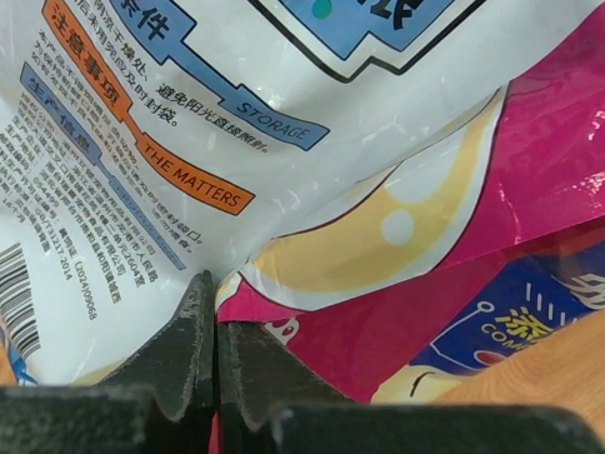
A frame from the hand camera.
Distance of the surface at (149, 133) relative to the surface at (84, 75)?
2.3 centimeters

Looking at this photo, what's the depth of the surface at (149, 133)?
12.5 centimeters, roughly.

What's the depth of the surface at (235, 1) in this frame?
About 10.6 centimeters.

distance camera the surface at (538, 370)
Roughly 30.1 centimeters from the viewpoint.

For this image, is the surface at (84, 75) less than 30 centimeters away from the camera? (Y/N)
Y.

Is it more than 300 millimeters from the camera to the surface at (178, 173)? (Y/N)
N.

